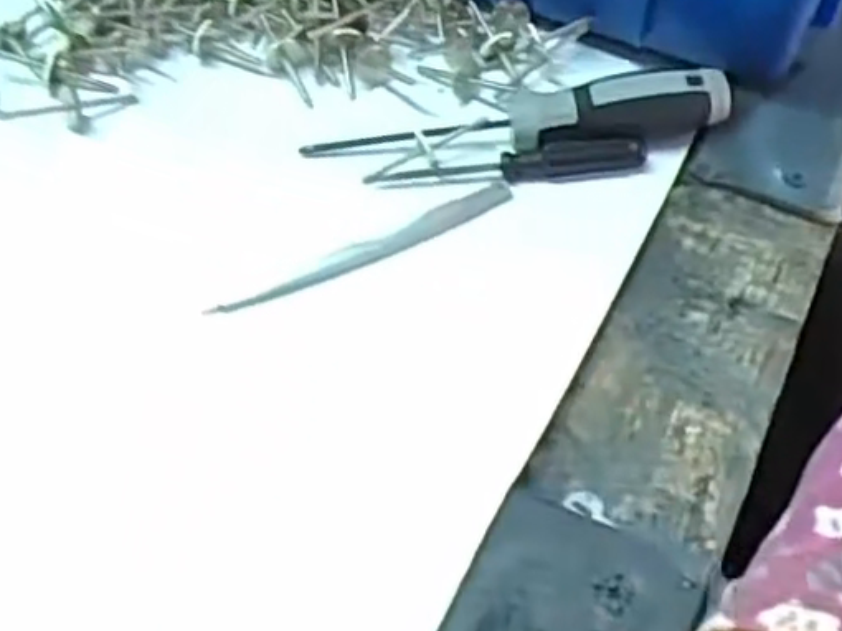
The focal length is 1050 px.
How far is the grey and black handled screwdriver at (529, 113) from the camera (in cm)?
36.5
